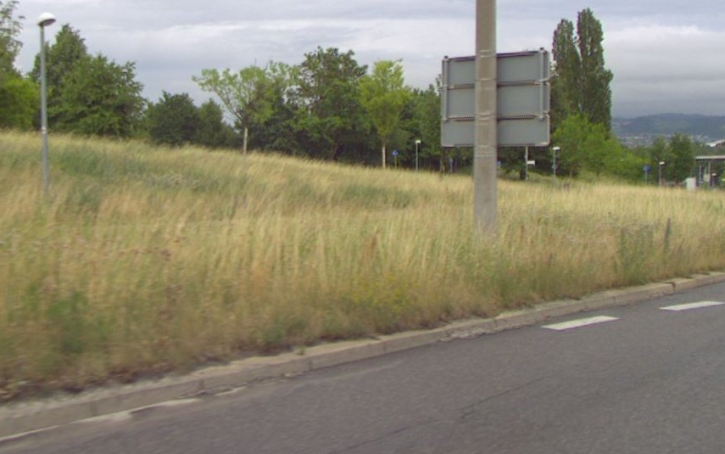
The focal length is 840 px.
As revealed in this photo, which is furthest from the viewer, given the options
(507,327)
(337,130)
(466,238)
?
(337,130)

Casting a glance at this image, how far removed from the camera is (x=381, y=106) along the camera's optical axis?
42264 mm

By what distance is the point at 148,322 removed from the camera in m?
6.84

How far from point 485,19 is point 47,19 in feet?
27.3

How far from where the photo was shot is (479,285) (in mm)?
11338

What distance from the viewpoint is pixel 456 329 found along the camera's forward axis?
365 inches

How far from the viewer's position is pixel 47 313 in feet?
20.5

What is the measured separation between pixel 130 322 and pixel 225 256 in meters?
2.68

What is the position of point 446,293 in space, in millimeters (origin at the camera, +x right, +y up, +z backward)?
(904, -717, -9920)

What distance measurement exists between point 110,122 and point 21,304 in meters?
43.7

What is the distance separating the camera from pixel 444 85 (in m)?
15.5

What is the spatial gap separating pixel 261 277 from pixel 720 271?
412 inches

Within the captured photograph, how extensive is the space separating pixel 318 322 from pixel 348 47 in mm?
71879

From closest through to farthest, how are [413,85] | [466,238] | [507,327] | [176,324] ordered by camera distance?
1. [176,324]
2. [507,327]
3. [466,238]
4. [413,85]

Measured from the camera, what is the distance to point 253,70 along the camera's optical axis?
1182 inches

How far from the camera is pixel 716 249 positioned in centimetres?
1933

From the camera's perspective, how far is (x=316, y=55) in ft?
258

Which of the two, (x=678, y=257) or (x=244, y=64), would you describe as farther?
(x=244, y=64)

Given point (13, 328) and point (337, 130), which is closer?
point (13, 328)

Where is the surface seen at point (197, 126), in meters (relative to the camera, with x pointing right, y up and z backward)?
(-15.42, 9.05, -77.23)

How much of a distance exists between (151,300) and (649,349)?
484cm

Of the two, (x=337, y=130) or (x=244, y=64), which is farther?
(x=337, y=130)

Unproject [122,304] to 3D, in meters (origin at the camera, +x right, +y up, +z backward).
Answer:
(-2.19, -0.68, -7.47)
